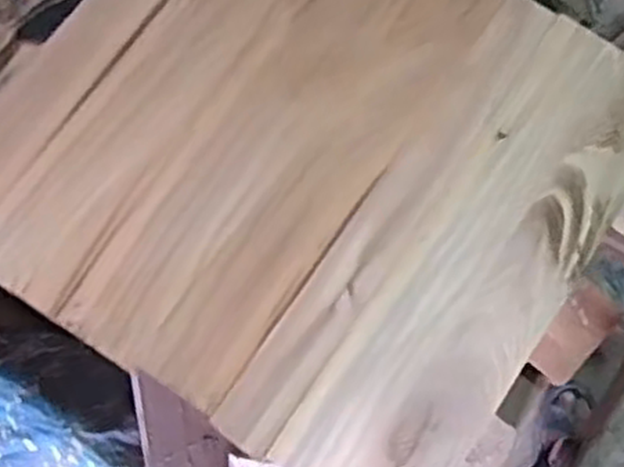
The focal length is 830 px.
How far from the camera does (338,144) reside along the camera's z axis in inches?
26.44

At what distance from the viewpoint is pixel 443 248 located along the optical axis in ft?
2.128

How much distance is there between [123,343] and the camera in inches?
25.27

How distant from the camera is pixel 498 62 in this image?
2.266 ft

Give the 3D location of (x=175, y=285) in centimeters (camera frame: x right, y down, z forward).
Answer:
(-10.7, 4.2, 66.0)

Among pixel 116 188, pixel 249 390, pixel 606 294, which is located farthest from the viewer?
pixel 606 294

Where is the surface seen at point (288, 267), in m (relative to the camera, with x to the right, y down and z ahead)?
(-0.018, 0.027, 0.653)

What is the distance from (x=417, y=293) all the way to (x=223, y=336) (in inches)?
6.01

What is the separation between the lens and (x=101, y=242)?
673mm

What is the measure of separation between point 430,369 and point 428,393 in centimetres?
1.8

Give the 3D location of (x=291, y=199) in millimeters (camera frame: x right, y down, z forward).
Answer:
(-16, -26, 666)

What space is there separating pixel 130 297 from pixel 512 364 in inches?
11.85

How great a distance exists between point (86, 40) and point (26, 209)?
15.2 cm

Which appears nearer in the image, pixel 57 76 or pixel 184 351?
pixel 184 351

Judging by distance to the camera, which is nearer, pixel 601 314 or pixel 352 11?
pixel 352 11

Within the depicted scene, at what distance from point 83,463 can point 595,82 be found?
2.622 ft

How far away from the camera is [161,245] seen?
67.2cm

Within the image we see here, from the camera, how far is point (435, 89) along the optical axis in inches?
27.04

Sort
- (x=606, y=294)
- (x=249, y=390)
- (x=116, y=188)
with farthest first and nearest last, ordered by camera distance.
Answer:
(x=606, y=294), (x=116, y=188), (x=249, y=390)

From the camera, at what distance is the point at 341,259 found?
2.121 ft

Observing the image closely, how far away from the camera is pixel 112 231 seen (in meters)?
0.676

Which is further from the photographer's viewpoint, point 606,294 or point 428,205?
point 606,294

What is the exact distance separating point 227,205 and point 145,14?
0.180 m
